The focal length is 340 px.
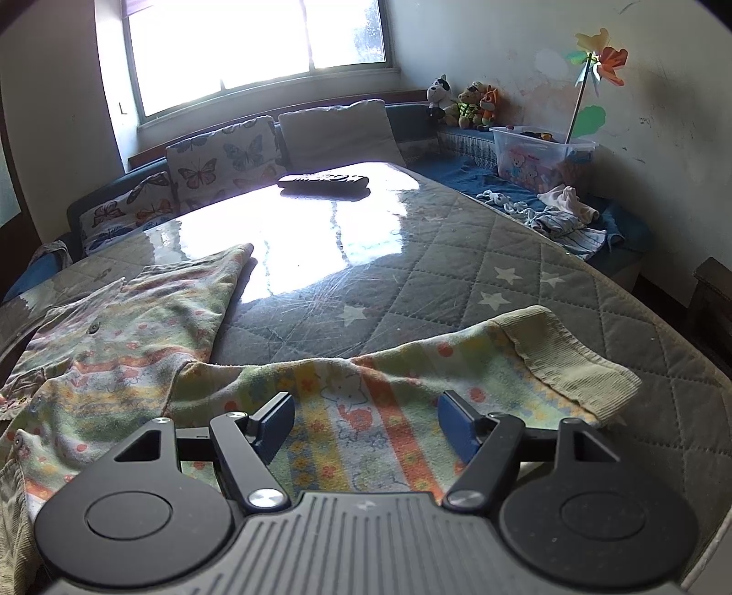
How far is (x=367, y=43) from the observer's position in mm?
2125

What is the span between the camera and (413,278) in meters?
0.266

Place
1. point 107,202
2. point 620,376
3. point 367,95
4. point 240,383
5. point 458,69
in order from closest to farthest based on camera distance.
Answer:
point 620,376 < point 240,383 < point 107,202 < point 458,69 < point 367,95

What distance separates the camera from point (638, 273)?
100.8 centimetres

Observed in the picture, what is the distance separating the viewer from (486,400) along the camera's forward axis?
0.531ft

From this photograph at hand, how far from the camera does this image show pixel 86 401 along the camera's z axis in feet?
0.613

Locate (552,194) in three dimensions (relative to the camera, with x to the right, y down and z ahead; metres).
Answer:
(0.695, -0.459, 1.067)

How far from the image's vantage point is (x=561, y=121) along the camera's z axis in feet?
3.807

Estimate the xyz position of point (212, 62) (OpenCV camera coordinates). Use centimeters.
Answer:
(-116.6, -192.6, 183.0)

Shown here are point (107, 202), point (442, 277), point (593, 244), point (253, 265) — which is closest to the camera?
point (442, 277)

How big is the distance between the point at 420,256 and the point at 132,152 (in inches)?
92.04

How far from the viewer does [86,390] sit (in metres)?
0.197

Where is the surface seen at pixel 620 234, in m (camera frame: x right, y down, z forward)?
(0.810, -0.266, 0.837)

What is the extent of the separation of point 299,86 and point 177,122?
94.2cm

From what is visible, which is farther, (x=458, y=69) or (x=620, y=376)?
(x=458, y=69)

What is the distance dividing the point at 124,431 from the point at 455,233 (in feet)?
1.077

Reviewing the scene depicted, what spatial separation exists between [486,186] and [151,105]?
2455 millimetres

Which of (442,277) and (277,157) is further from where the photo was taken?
(277,157)

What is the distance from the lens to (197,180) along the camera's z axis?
1.479 m

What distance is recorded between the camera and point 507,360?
0.179m

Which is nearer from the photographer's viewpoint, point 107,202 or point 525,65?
point 525,65

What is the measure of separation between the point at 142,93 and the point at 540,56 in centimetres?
264.0

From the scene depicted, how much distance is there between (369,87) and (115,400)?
2.788 m
